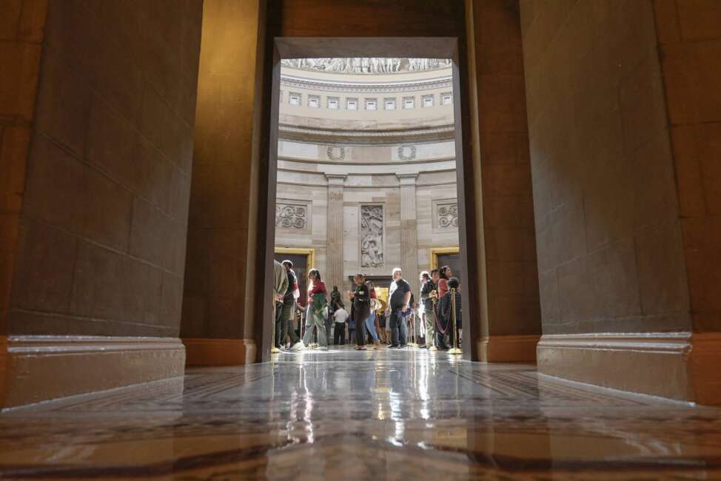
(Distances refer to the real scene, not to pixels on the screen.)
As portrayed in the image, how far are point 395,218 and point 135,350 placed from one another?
17.0 m

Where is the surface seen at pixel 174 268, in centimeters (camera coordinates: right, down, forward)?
(-121, 18, 317)

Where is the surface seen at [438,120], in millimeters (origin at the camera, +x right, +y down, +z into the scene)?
(3099, -4773, 19391)

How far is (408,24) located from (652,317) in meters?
5.12

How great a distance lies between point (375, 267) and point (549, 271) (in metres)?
15.6

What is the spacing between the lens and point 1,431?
1.28 meters

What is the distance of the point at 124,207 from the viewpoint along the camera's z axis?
2.51 m

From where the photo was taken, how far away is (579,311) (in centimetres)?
276

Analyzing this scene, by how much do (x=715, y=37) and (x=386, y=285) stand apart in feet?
55.4

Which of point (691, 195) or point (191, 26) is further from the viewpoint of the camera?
point (191, 26)

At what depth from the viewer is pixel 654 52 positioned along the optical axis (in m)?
2.02

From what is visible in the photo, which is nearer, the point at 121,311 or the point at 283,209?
the point at 121,311

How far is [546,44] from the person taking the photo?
10.8ft

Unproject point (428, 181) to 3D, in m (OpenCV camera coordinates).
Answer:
(2.72, -2.34, 19.42)

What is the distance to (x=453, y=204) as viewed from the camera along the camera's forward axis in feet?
62.2

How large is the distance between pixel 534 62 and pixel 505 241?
219 centimetres

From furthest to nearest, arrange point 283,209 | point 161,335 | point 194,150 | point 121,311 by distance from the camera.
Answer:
1. point 283,209
2. point 194,150
3. point 161,335
4. point 121,311

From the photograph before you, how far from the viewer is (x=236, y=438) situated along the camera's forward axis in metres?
1.17

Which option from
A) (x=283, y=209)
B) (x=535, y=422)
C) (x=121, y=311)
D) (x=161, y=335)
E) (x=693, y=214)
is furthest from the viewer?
(x=283, y=209)

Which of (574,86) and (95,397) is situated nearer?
(95,397)

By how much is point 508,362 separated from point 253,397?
3480 millimetres

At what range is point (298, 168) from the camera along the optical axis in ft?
63.6

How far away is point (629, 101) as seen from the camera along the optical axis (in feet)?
7.27
